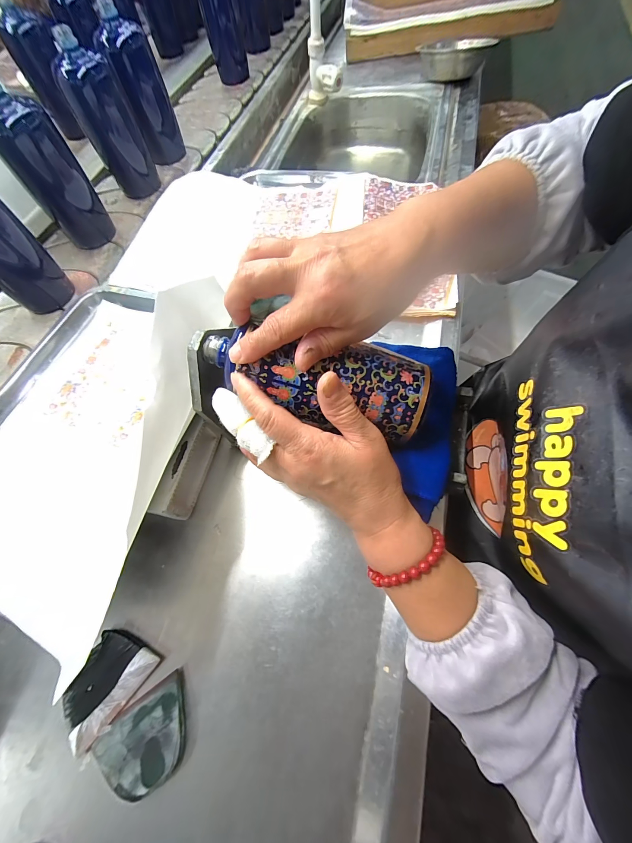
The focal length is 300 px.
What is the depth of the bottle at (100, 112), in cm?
50.7
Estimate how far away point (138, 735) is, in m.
0.241
